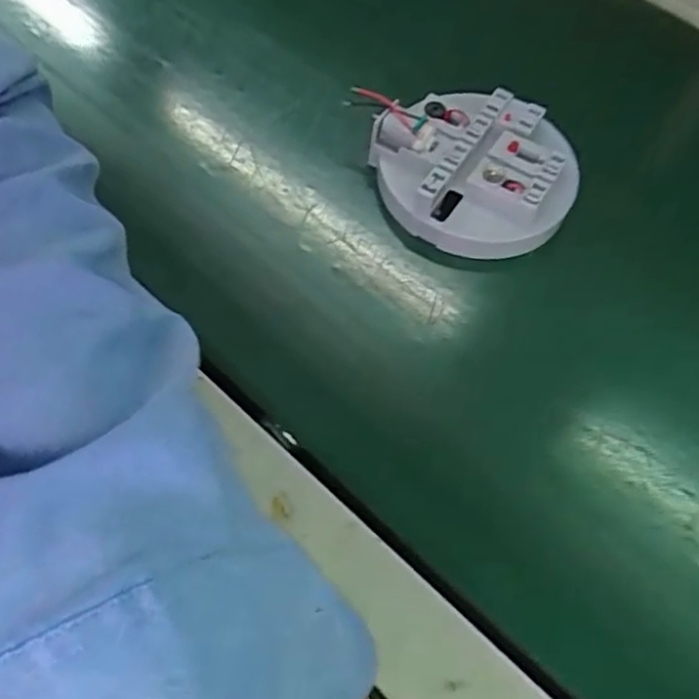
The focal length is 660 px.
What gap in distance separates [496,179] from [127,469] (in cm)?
22.8

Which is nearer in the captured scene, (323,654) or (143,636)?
(143,636)

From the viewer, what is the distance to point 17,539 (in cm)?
18.4

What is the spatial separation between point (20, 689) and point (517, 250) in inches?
10.64

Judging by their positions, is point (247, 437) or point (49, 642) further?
point (247, 437)

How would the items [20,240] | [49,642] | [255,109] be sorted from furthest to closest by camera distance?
1. [255,109]
2. [20,240]
3. [49,642]

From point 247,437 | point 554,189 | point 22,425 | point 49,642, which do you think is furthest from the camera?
point 554,189

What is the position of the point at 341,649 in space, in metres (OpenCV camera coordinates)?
(-0.003, 0.095, 0.209)

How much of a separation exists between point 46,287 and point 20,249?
17 millimetres

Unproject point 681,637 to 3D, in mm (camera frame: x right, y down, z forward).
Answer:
(409, 354, 809)

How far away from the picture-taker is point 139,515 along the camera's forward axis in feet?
0.63

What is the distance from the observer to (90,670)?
0.17 m

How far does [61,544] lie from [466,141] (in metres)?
0.27

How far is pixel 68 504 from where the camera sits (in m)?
0.19

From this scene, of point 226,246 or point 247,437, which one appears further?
point 226,246

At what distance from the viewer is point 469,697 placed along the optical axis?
0.748 feet

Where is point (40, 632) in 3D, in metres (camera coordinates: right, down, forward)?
(-0.081, 0.074, 0.172)

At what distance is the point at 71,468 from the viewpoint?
19.0 cm

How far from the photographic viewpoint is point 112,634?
0.17 meters

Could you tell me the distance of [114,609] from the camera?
17.4 cm

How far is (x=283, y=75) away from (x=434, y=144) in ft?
1.51

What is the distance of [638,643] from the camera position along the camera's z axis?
2.731 ft
